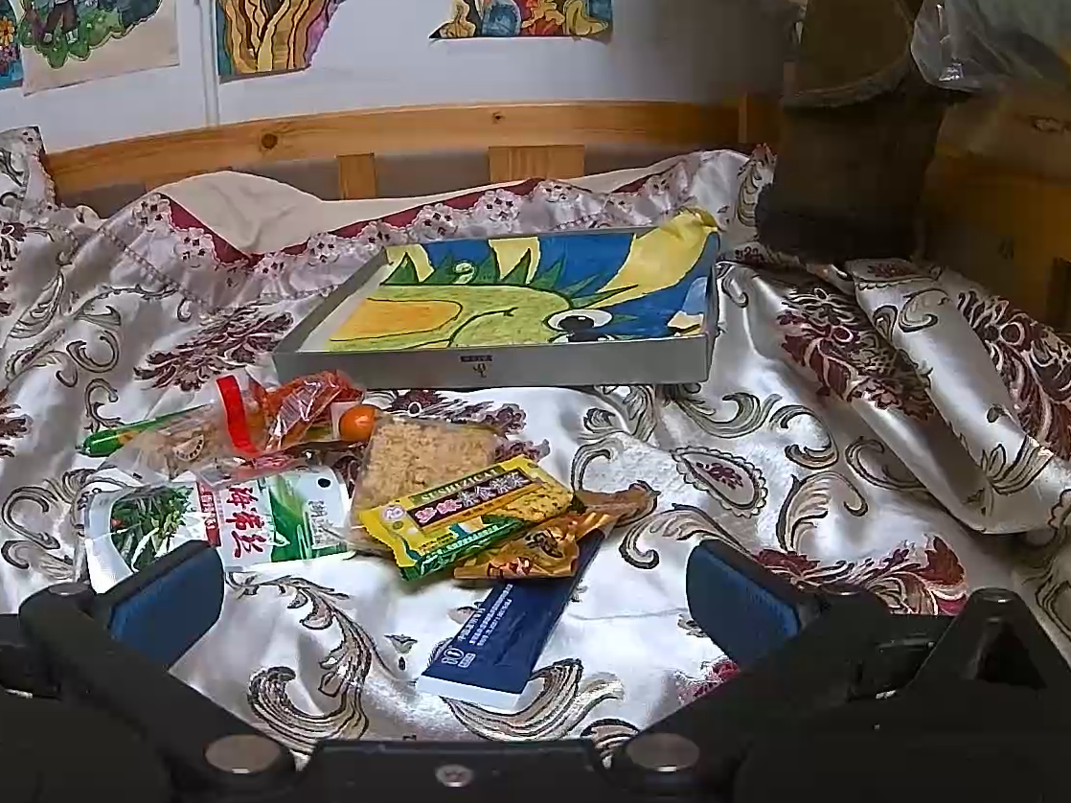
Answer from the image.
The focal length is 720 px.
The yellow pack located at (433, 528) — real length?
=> around 0.100 m
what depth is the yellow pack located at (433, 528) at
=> Looks like 0.360 m.
